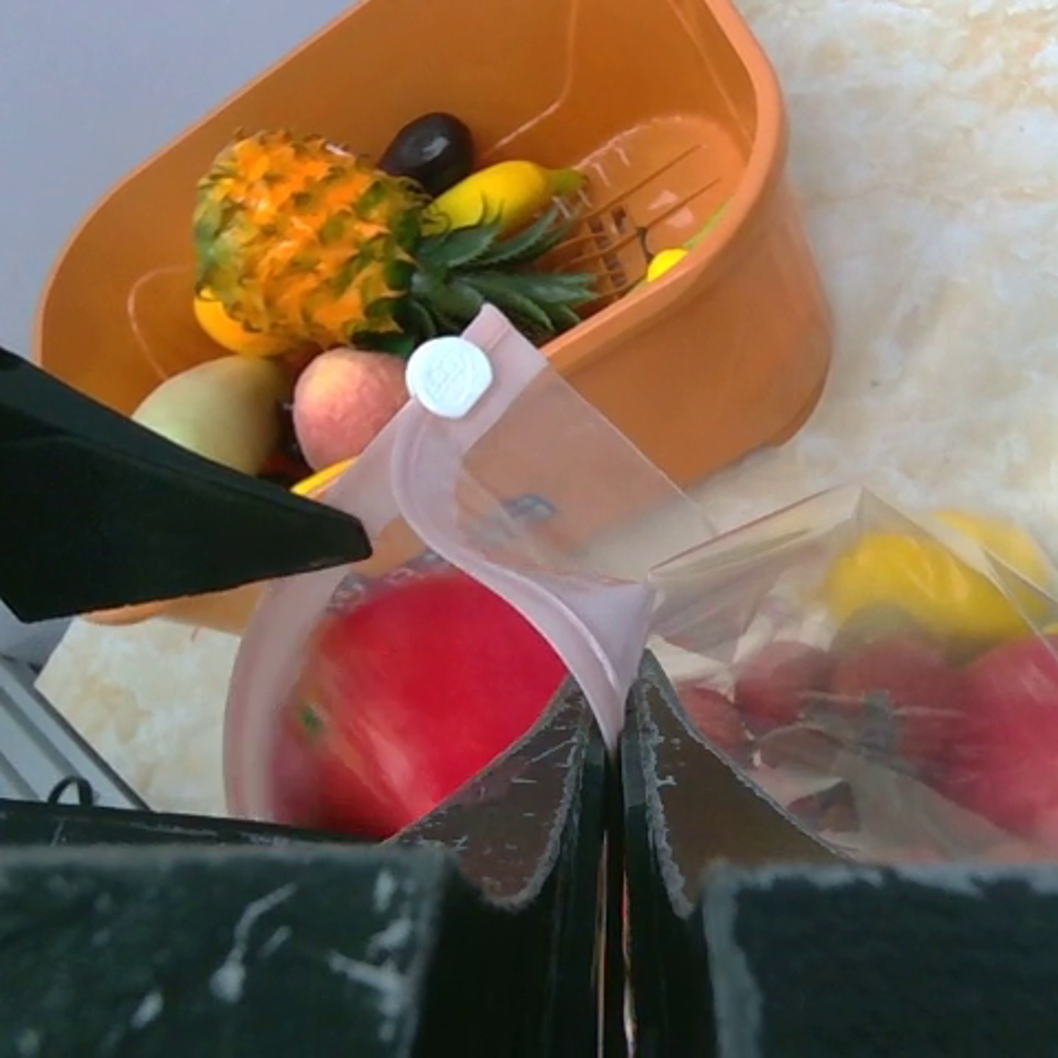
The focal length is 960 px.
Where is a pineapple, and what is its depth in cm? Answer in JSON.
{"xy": [322, 265], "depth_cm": 43.2}
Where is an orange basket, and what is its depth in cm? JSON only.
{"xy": [613, 89], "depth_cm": 54.3}
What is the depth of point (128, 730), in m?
0.607
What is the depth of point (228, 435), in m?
0.473
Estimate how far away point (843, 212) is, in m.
0.516
